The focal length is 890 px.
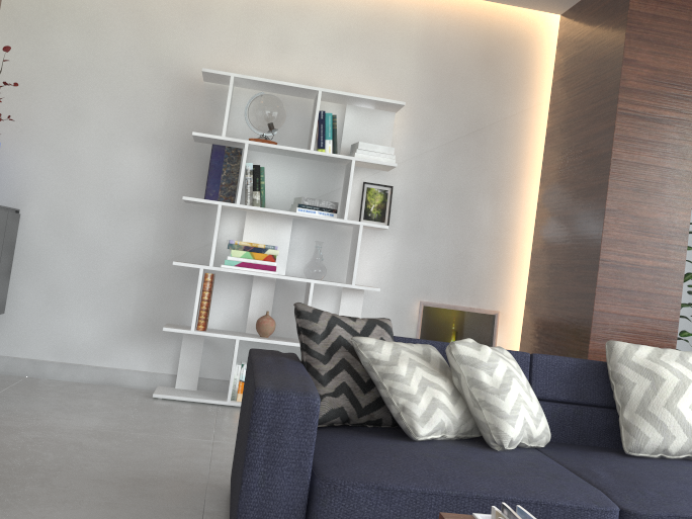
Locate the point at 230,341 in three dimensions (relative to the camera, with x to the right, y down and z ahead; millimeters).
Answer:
(-669, 472, 5265)

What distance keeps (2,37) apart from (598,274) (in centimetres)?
352

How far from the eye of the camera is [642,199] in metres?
4.35

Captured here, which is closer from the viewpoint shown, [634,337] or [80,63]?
[634,337]

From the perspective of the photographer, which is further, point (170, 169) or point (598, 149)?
point (170, 169)

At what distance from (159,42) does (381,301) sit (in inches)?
78.7

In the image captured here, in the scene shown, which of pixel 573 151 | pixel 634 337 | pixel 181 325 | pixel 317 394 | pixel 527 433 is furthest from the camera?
pixel 181 325

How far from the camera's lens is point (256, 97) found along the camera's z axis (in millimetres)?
5030

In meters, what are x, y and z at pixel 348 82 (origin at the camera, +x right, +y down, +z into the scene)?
(0.02, -1.07, 5.34)

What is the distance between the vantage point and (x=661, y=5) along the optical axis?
436 centimetres

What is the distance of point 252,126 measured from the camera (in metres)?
5.27

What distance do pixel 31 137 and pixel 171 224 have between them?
2.99 ft

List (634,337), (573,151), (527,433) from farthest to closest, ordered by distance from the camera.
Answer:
(573,151)
(634,337)
(527,433)

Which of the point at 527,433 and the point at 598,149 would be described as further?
the point at 598,149

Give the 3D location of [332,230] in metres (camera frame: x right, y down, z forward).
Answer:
(-0.08, -0.18, 5.33)

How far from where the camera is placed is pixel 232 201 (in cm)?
503

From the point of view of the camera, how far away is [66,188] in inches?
203

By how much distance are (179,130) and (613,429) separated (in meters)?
3.08

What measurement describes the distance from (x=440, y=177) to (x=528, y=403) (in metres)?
2.61

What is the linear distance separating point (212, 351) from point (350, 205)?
1.17m

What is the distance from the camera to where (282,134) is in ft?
17.4

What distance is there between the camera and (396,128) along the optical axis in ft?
17.6

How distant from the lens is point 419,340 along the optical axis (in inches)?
128
